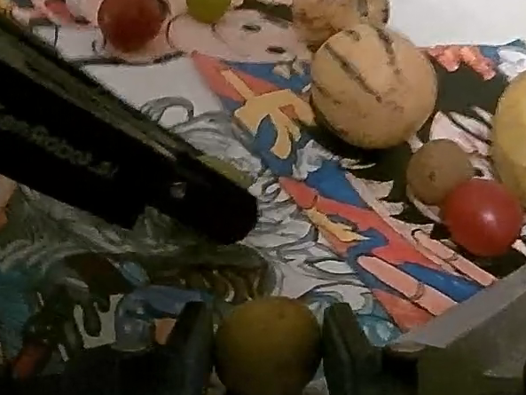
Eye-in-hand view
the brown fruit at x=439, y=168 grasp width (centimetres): 2.8
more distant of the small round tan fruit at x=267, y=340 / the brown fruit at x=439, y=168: brown fruit
